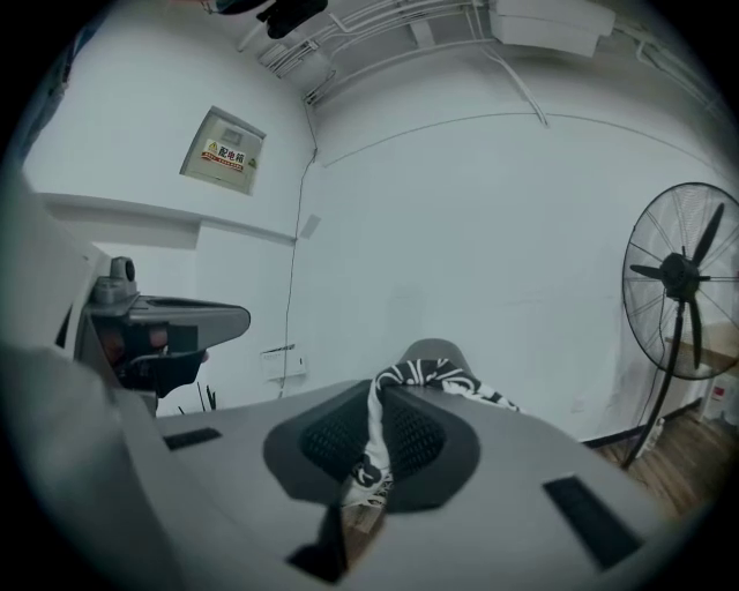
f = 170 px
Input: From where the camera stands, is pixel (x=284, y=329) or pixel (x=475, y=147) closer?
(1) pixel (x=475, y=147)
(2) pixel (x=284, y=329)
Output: 1
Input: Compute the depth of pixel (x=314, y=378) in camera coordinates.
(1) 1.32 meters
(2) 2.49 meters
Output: 1
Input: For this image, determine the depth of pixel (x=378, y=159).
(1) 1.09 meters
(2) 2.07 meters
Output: 1
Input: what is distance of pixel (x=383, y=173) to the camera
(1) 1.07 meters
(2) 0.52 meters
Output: 1
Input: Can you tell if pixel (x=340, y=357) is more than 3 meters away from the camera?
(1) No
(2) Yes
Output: 1
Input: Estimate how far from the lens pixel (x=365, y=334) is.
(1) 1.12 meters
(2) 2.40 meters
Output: 1
